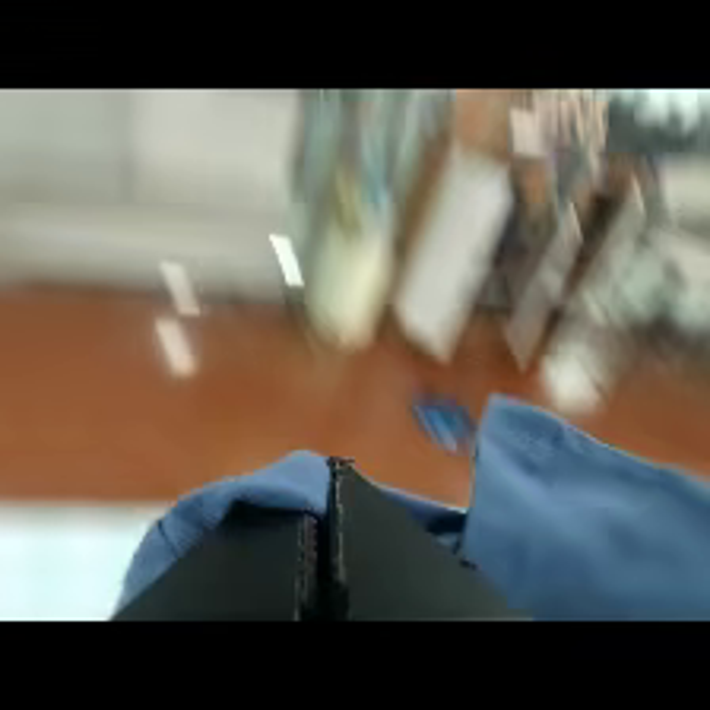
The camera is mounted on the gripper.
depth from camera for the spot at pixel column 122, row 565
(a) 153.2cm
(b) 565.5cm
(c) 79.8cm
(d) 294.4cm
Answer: (c) 79.8cm
